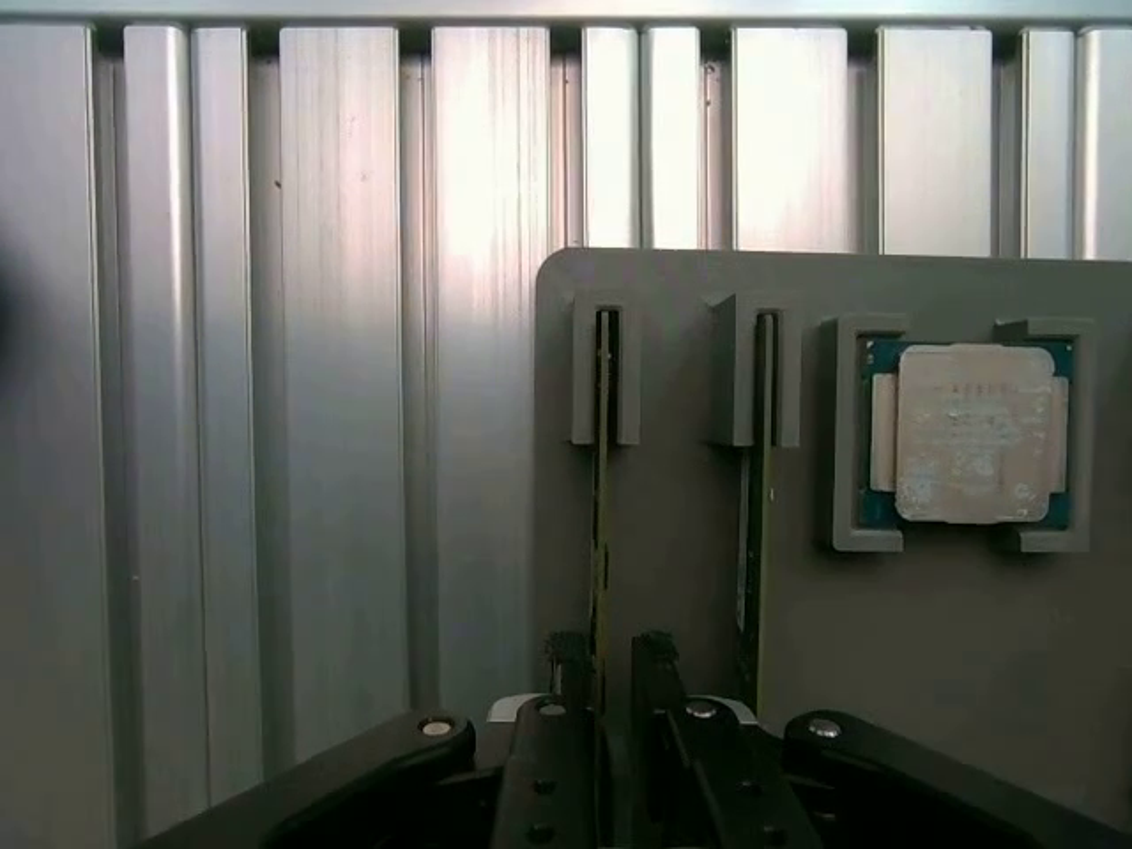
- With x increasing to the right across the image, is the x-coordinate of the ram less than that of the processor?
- Yes
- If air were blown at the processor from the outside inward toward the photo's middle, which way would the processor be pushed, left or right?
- Left
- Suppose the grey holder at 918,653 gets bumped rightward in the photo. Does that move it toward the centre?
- No
